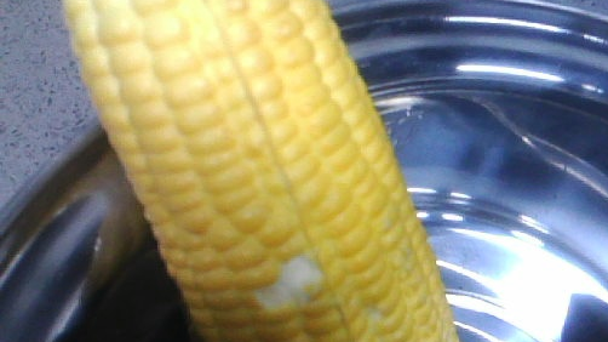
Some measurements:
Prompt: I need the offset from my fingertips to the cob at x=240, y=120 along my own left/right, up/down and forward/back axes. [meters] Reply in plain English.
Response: 0.020 m to the left, 0.049 m up and 0.017 m back.

